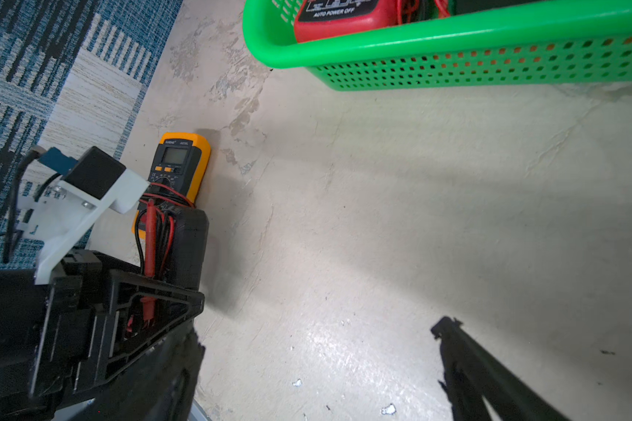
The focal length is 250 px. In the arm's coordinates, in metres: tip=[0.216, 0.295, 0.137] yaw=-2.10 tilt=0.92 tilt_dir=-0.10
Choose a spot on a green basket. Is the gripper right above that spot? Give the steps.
Green basket: at (603, 36)
Going straight down, the gripper lands at: (392, 316)
Error right in the image ~ 0.117 m
Error up in the image ~ 0.110 m
Image right, in the arm's axes = (cos(yaw), sin(yaw)) = (cos(-2.10), sin(-2.10)) = (-0.505, -0.863)
Image up, in the arm's axes = (-sin(yaw), cos(yaw)) = (0.863, -0.505)
Move = error right * image right + error up * image up = 0.117 * (-0.505, -0.863) + 0.110 * (0.863, -0.505) = (0.036, -0.157) m
Target = tip + move = (0.216, 0.295) + (0.036, -0.157) = (0.252, 0.138) m
Length of the move = sqrt(0.036**2 + (-0.157)**2) = 0.161 m
Lined up (within 0.02 m)? 0.161 >= 0.02, so no
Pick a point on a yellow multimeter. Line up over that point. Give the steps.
Yellow multimeter: at (183, 152)
Going straight down, the gripper lands at: (392, 316)
Error right in the image ~ -0.255 m
Error up in the image ~ 0.181 m
Image right, in the arm's axes = (cos(yaw), sin(yaw)) = (cos(-2.10), sin(-2.10)) = (-0.505, -0.863)
Image up, in the arm's axes = (-sin(yaw), cos(yaw)) = (0.863, -0.505)
Move = error right * image right + error up * image up = -0.255 * (-0.505, -0.863) + 0.181 * (0.863, -0.505) = (0.285, 0.129) m
Target = tip + move = (0.216, 0.295) + (0.285, 0.129) = (0.501, 0.424) m
Length of the move = sqrt(0.285**2 + 0.129**2) = 0.313 m
Lined up already (within 0.02 m)? 0.313 >= 0.02, so no
